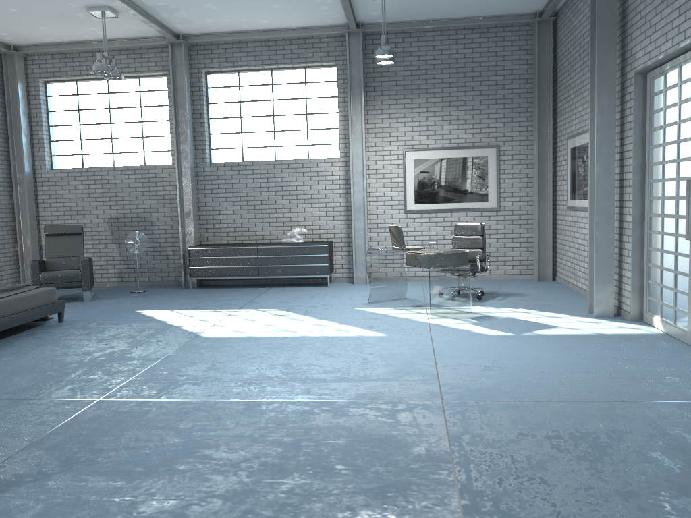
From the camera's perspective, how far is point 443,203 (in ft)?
31.0

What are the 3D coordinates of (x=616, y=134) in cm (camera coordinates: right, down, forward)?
(291, -134, 643)

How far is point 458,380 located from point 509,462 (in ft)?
4.51

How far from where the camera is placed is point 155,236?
10.0 metres

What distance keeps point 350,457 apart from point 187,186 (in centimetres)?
740

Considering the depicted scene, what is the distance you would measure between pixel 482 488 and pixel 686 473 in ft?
3.20

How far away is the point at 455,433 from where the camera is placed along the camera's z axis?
335cm

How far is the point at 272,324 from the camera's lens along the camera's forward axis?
21.5 ft

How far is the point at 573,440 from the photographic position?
321 centimetres

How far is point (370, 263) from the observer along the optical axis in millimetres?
7716

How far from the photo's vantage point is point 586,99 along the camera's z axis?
24.6 feet

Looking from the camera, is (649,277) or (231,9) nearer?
(649,277)

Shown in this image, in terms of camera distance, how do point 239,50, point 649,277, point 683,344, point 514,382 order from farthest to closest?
point 239,50 → point 649,277 → point 683,344 → point 514,382

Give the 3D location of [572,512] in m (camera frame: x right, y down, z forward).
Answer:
(0.94, 1.05, 2.47)

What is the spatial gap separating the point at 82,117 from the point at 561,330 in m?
8.46

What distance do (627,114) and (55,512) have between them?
19.7 feet

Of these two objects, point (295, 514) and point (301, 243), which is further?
point (301, 243)

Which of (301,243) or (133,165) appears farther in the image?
(133,165)

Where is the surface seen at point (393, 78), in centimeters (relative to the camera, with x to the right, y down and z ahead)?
(76, -283, 937)

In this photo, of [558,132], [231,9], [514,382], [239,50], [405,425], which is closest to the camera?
[405,425]

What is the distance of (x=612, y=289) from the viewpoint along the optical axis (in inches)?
249

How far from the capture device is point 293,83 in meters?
9.72

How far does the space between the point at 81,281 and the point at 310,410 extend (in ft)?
19.4
